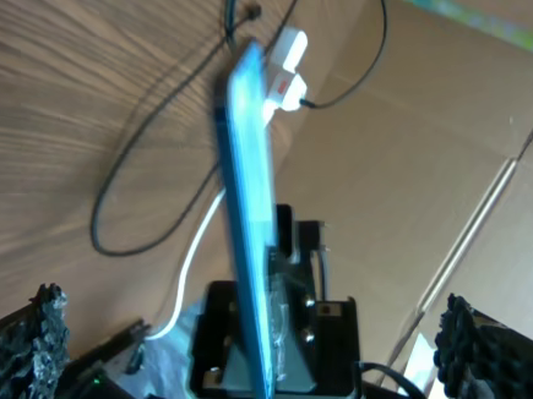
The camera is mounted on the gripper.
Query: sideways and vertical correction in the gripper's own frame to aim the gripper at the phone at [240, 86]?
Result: left by 0.2 inches; up by 1.7 inches
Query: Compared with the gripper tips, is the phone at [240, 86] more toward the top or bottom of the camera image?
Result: top
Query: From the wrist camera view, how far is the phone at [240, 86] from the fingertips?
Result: 2.7 inches
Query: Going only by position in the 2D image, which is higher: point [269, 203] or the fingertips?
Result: point [269, 203]
